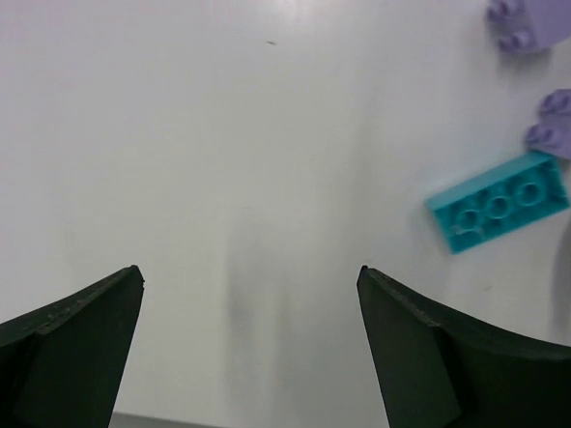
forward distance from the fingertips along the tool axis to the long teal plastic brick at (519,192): 2.6 in
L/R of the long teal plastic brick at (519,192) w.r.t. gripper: Right
